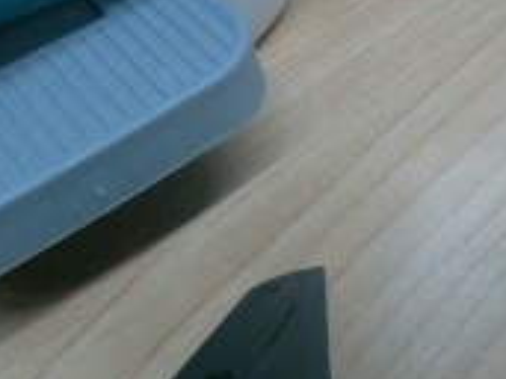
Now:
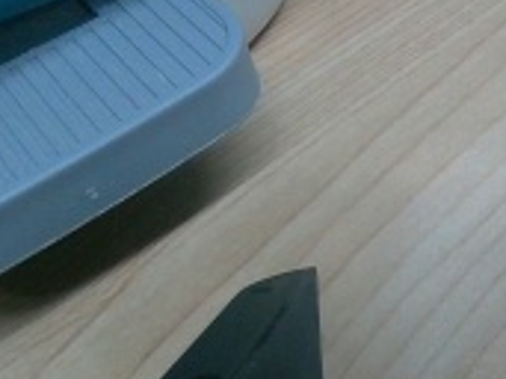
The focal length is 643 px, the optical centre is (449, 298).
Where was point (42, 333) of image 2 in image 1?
[49, 330]
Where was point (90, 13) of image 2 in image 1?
[97, 12]
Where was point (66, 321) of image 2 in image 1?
[72, 318]
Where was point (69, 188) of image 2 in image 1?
[77, 185]
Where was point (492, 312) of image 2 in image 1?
[496, 310]
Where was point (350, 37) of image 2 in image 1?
[355, 37]
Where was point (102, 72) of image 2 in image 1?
[109, 71]
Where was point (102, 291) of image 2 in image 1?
[108, 289]
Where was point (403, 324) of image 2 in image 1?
[407, 322]
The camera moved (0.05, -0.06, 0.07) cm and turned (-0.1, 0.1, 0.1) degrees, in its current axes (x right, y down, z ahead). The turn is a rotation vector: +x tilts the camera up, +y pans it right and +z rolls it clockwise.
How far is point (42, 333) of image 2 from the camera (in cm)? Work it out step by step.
In image 1: (49, 330)
Lens distortion: small
With the camera's turn undone = (49, 330) rotated by (0.1, -0.1, -0.1) degrees = (48, 330)
Disparity in x = 48 - 42 = 6 px, too small to triangulate
Depth by eye ~ 11.0 cm
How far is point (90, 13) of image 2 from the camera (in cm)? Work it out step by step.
In image 1: (97, 12)
Lens distortion: small
With the camera's turn undone = (97, 12) rotated by (0.1, -0.1, -0.1) degrees = (95, 11)
Disparity in x = 95 - 90 = 5 px, too small to triangulate
Depth by eye ~ 10.4 cm
